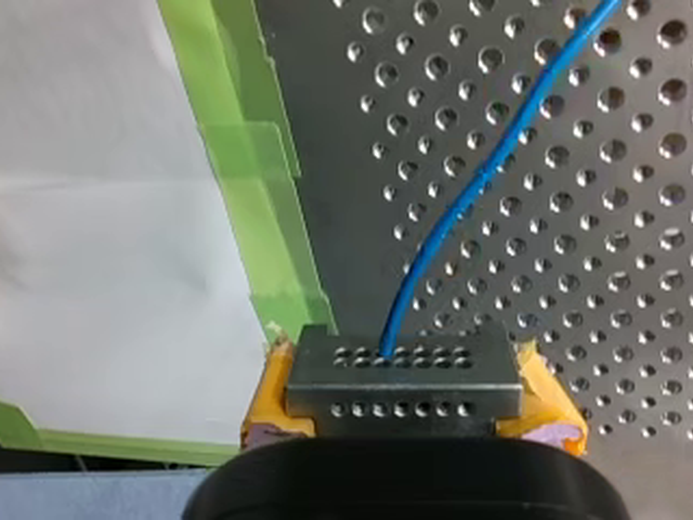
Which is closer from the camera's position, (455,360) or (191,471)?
(455,360)

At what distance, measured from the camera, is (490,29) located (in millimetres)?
233

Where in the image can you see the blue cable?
(475,187)

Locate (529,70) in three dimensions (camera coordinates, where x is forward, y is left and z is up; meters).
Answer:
(0.236, -0.067, 0.069)

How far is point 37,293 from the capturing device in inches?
16.98

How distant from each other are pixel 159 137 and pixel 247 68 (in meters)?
0.064

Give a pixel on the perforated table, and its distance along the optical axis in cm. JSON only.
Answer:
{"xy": [689, 269], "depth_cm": 25.8}

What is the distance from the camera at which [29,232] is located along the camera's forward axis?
0.400m

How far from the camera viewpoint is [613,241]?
265 mm

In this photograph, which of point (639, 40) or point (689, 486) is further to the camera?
point (689, 486)

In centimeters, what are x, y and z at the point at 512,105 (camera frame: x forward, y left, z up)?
(24.5, -6.3, 5.9)

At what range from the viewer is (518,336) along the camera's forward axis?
307 mm

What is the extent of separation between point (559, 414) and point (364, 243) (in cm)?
19.7

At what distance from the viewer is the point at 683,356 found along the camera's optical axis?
282 mm

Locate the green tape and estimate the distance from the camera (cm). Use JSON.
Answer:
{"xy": [243, 163], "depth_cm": 30.3}

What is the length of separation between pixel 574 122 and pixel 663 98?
0.101ft

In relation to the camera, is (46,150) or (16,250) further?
(16,250)

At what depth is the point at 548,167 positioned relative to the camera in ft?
0.833

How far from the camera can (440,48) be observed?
0.243 meters

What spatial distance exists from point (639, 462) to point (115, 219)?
0.303 m
